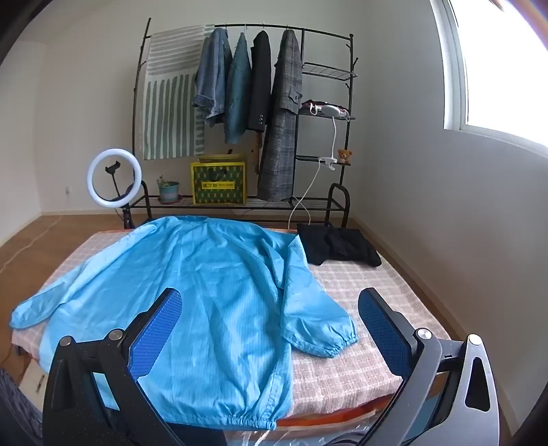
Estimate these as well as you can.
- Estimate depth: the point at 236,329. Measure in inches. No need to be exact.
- 15in
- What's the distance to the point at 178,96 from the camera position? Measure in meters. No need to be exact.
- 1.04m
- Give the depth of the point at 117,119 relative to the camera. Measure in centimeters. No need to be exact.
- 138cm
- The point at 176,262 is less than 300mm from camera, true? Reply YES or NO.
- NO
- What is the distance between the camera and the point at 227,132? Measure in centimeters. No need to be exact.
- 98cm
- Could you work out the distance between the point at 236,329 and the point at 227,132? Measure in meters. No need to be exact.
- 0.92m
